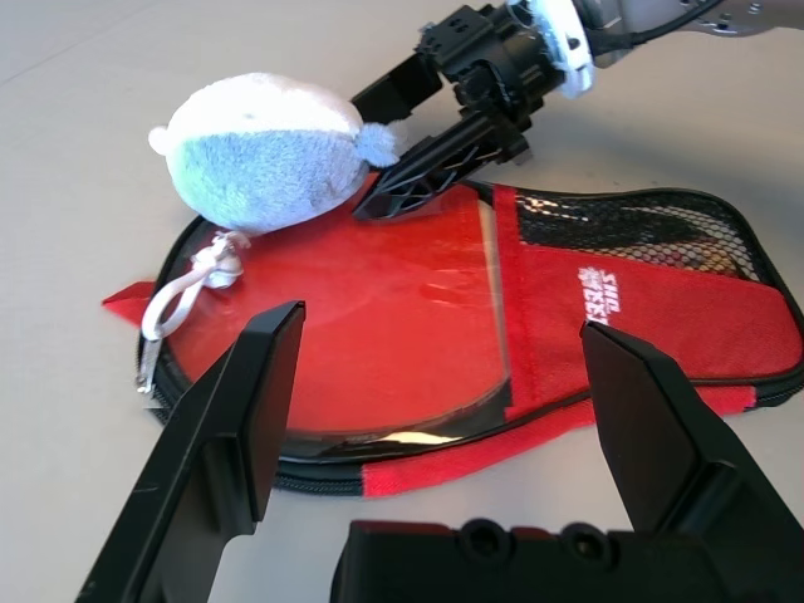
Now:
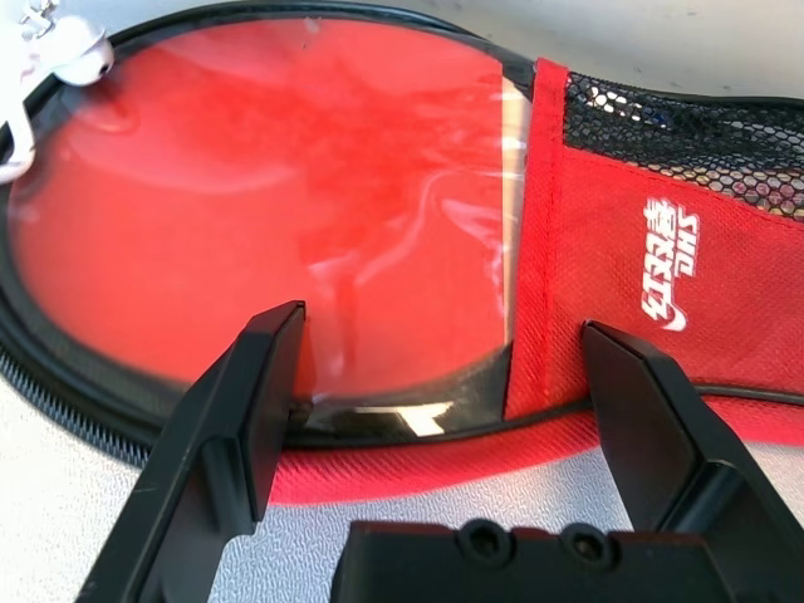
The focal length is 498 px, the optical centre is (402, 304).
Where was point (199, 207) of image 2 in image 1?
hidden
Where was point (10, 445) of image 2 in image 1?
hidden
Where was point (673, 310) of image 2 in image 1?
hidden
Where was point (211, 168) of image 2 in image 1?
hidden
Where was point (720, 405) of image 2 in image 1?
hidden
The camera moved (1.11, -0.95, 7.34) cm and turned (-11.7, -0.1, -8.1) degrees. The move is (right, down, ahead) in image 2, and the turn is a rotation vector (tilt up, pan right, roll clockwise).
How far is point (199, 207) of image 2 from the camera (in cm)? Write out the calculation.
In image 1: hidden, so can't triangulate
Depth by eye ≈ 13.8 cm
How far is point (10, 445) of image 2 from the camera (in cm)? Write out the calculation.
In image 1: hidden, so can't triangulate
Depth by eye ≈ 12.1 cm
